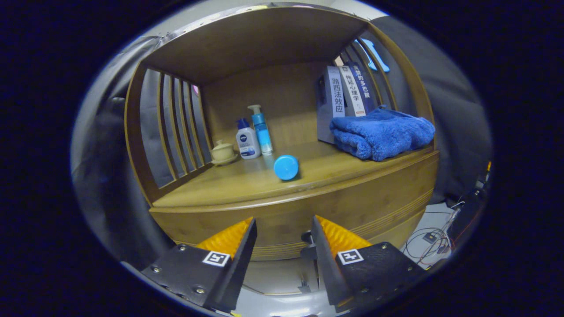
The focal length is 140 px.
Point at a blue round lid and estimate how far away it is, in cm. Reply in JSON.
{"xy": [286, 167], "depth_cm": 18.1}
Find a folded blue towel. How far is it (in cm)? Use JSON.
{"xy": [382, 133], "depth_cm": 16.3}
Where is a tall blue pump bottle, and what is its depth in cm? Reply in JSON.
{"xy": [261, 129], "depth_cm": 42.6}
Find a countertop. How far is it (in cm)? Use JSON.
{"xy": [246, 180], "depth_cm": 22.3}
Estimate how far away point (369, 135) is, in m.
0.17
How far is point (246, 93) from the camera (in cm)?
45.4
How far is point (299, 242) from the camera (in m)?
0.16
